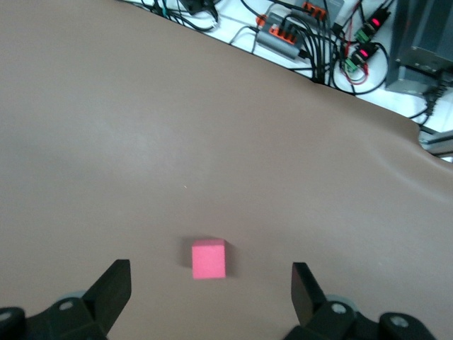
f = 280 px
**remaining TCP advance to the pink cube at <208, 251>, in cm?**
32.9

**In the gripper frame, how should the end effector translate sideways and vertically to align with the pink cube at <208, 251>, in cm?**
2.7 to the left, 11.1 down

